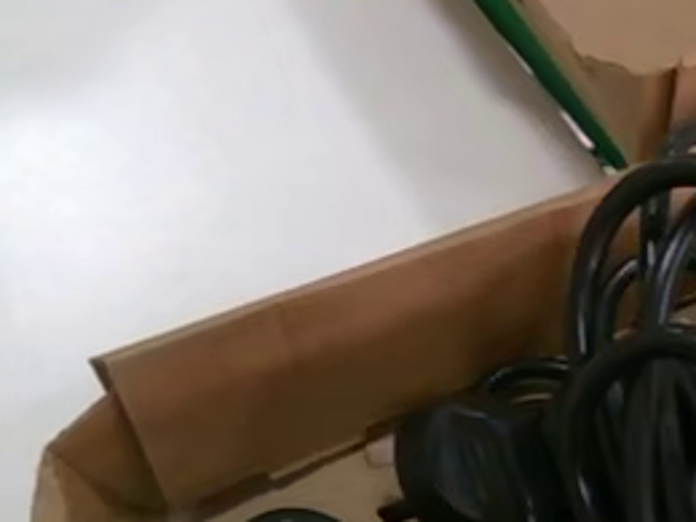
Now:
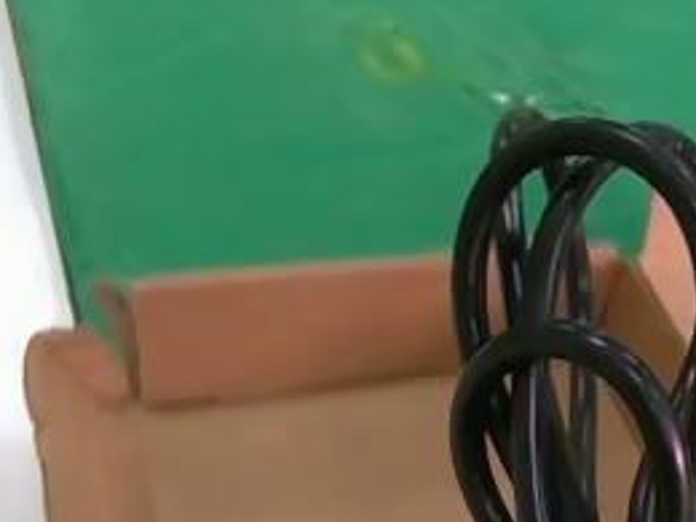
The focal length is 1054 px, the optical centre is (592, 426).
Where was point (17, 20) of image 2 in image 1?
out of view
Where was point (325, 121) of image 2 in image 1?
out of view
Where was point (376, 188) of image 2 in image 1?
out of view
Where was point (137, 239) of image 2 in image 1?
out of view
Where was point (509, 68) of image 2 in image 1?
out of view
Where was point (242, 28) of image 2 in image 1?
out of view
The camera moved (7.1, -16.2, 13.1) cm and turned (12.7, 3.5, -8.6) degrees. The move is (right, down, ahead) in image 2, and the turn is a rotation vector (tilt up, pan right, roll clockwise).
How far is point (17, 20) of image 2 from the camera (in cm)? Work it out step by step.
Same point in image 1: out of view, so can't triangulate
Depth ≈ 50.5 cm
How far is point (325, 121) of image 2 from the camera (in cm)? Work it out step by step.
Same point in image 1: out of view, so can't triangulate
Depth ≈ 50.2 cm
